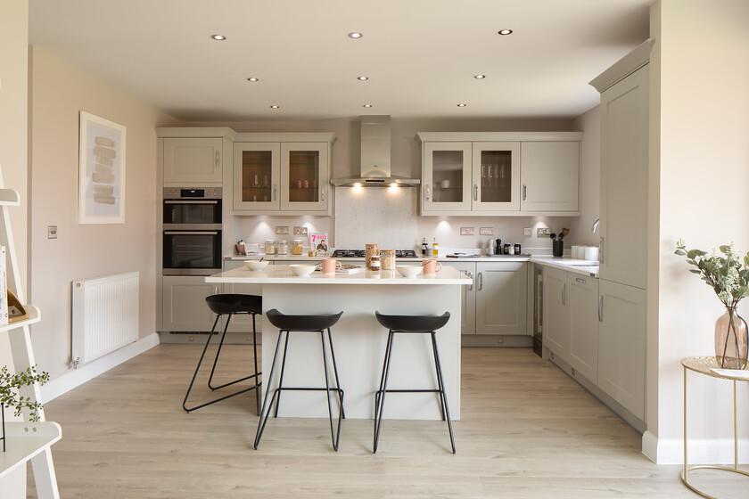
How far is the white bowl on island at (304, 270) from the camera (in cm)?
291.8
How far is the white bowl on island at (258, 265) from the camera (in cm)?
313.3
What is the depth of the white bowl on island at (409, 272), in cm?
290.0
